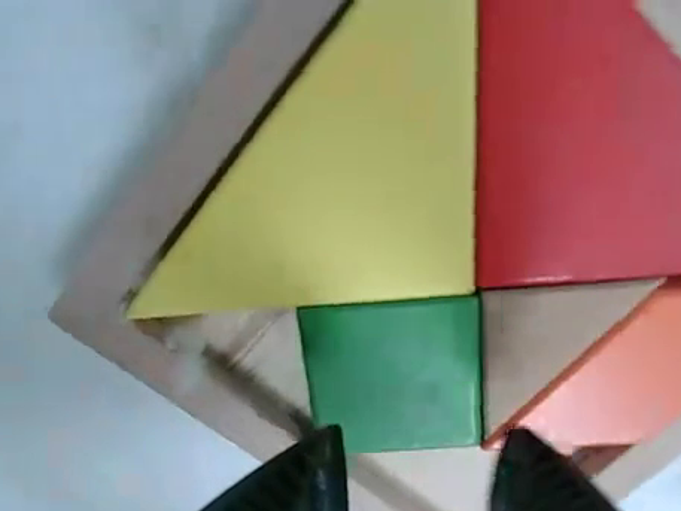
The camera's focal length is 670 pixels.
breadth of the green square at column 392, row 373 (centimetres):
4.0
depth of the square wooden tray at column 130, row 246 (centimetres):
14.3
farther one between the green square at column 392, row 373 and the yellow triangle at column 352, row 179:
green square
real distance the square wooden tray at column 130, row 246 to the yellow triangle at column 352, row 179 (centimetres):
4.9
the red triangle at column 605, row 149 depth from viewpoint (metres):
0.134
